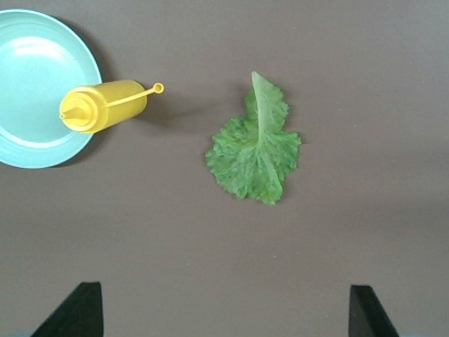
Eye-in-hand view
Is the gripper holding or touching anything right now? No, nothing.
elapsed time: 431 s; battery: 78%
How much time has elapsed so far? The elapsed time is 431 seconds.
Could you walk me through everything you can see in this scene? A plain grey-brown surface holds a pale turquoise plate at the left, partly cut off by the edge of the photo, with a yellow squeeze bottle lying on its side against it. A green leaf that looks like lettuce lies by itself near the middle. Two dark gripper fingers poke in at the bottom corners.
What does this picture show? It shows a leafy green, a yellow squeeze bottle and a light turquoise plate on a grey-brown surface, seen from above between two dark gripper fingers.
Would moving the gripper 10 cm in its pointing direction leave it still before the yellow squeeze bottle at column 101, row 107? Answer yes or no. Yes
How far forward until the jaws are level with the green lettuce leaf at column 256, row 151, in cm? 38.5 cm
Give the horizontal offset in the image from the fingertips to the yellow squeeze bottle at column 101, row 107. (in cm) Left by 13.8 cm
